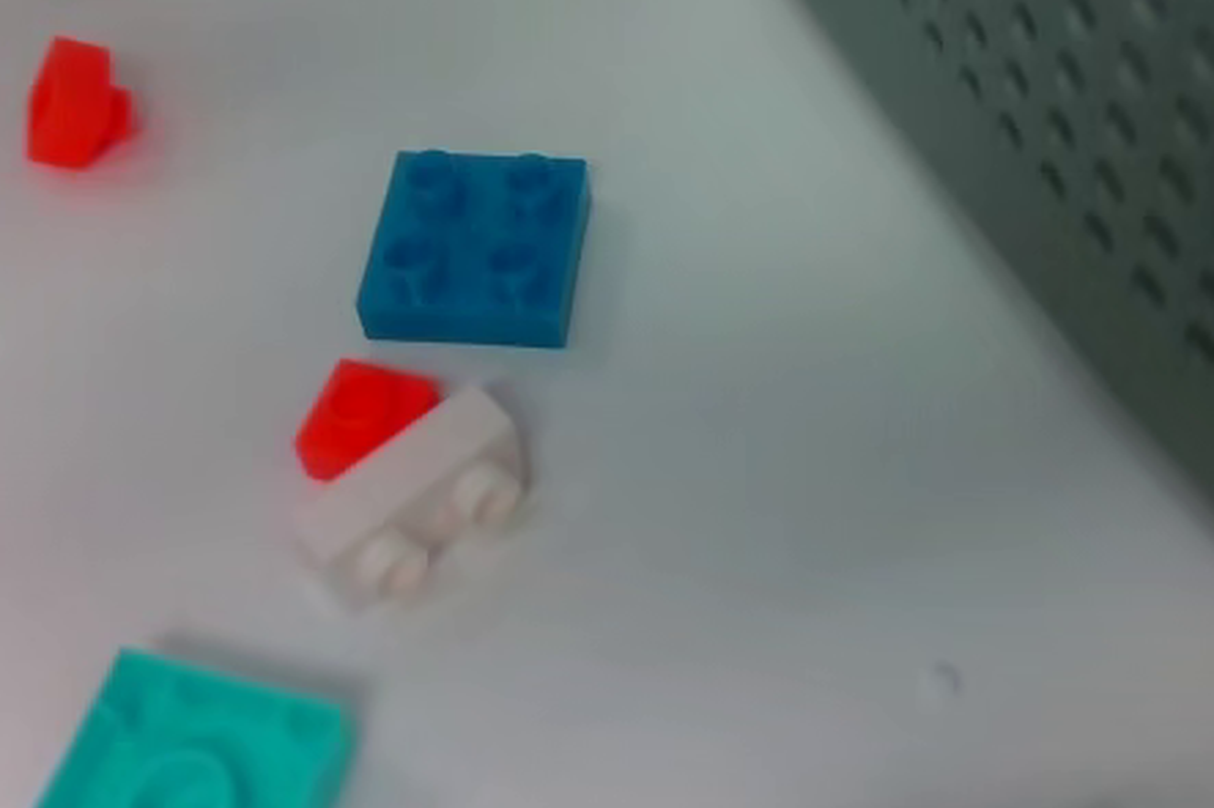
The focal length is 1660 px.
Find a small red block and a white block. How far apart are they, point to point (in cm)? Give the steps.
Small red block: pixel (371, 404), depth ~ 23.4 cm
White block: pixel (450, 475), depth ~ 22.6 cm
Offset in the image plane ~ 1.5 cm
Depth offset = 23.4 - 22.6 = 0.8 cm
Distance = sqrt(offset in the image plane**2 + depth offset**2) = sqrt(1.5**2 + 0.8**2) = 1.7 cm
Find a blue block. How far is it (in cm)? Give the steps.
Pixel: (475, 256)
Edge pixels: (374, 242), (579, 252)
Apparent size = sqrt((579 - 374)**2 + (252 - 242)**2) = 205 px
Actual size ~ 3.1 cm
Depth = focal length * actual size / apparent size = 1660 * 3.1 / 205 = 25.1 cm
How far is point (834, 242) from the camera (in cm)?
26.1
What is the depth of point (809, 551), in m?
0.227
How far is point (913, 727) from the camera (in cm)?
21.0
